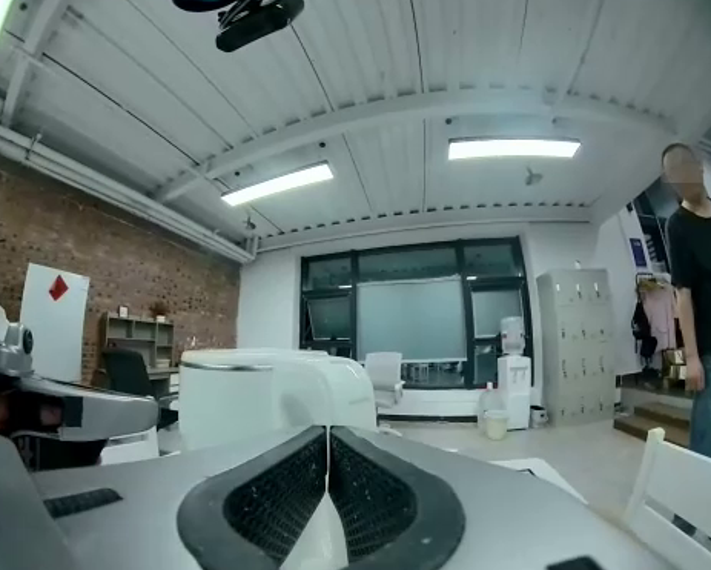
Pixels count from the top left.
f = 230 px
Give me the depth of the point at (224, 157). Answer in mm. 1962
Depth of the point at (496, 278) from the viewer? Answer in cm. 330.6
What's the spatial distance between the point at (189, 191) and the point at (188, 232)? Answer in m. 0.572
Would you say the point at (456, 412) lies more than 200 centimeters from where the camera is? Yes
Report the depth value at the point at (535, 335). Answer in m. 2.821
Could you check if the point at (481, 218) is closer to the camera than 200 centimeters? No
